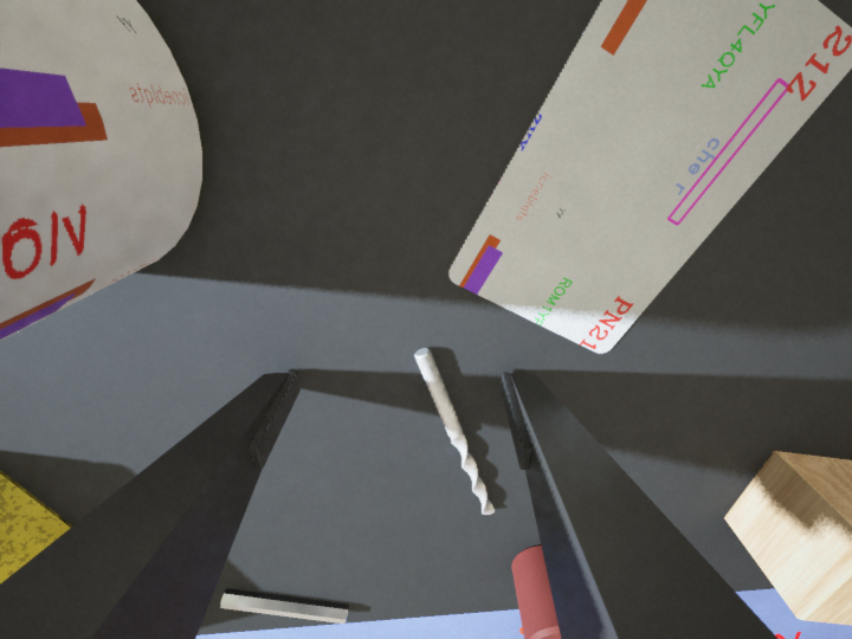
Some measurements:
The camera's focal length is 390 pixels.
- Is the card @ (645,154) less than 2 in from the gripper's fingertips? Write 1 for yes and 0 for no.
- 0
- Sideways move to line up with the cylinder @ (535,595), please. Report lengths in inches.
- 1.9 in to the right
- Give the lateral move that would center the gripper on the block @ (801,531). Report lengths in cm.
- 12.4 cm to the right
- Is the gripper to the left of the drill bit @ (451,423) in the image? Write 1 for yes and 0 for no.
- 1
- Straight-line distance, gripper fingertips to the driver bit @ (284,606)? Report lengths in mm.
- approximately 134 mm
